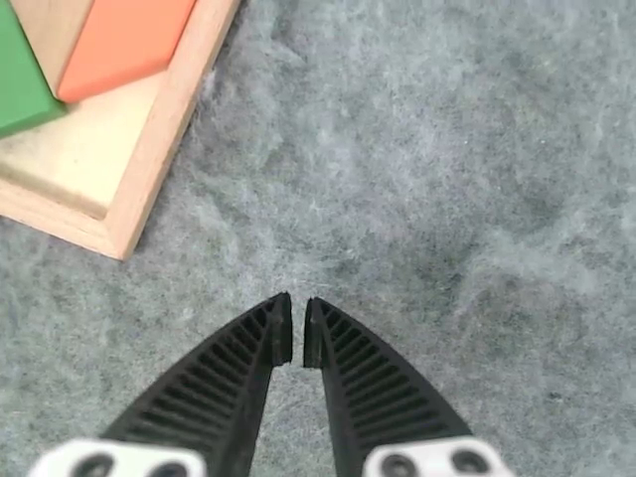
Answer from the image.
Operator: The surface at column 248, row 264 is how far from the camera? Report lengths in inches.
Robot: 6.0
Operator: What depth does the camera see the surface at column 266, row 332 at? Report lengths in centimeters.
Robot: 11.4
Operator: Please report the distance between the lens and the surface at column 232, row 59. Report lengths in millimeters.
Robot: 148
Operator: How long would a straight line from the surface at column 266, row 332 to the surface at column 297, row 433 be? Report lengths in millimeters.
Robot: 62
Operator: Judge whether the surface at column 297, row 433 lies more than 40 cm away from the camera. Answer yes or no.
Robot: No
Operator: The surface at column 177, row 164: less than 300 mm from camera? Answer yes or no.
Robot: Yes
